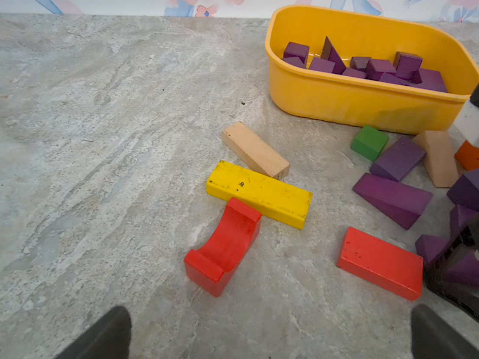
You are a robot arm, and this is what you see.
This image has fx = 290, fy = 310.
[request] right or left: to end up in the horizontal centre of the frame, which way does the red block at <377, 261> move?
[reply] left
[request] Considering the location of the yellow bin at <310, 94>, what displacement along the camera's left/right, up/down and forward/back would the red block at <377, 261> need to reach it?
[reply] left: 3.9 centimeters, then up: 13.5 centimeters, then forward: 8.9 centimeters
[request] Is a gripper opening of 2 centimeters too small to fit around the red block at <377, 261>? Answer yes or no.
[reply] yes
